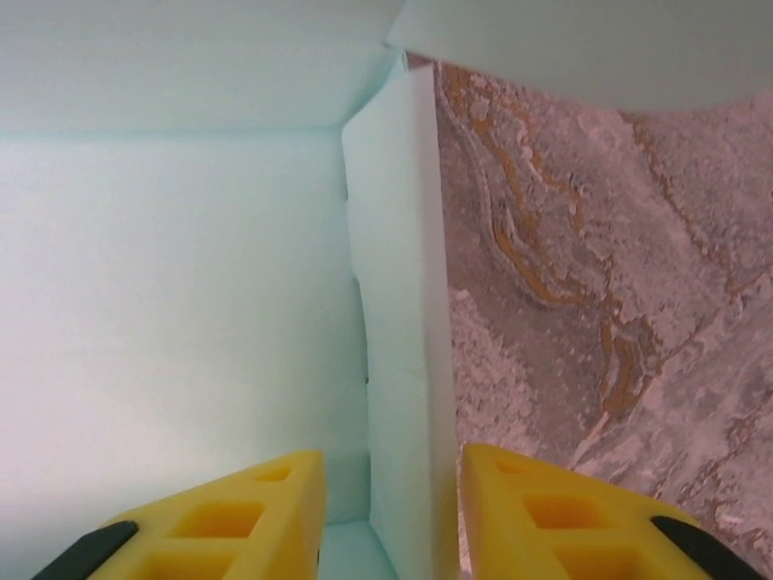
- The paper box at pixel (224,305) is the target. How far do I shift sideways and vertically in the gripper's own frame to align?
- 4.0 cm left; 2.1 cm up
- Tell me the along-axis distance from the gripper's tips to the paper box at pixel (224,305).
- 3.0 cm
